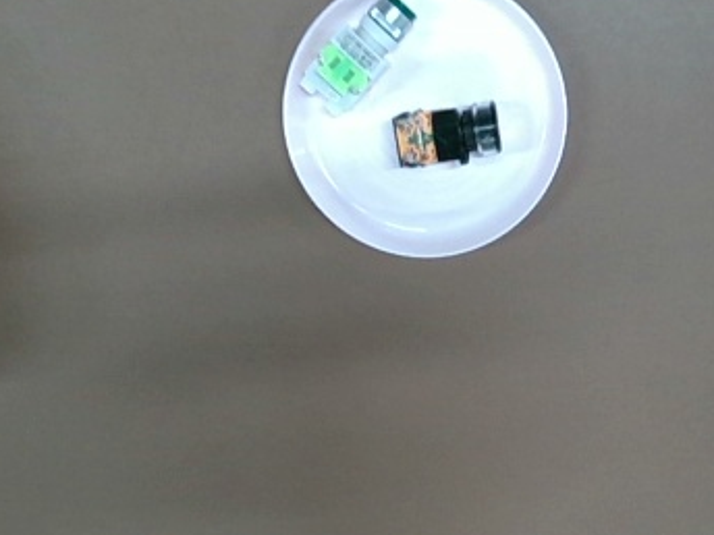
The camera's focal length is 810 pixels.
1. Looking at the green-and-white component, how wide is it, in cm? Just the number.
3.5
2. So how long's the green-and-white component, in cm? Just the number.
7.8
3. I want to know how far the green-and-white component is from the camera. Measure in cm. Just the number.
50.0
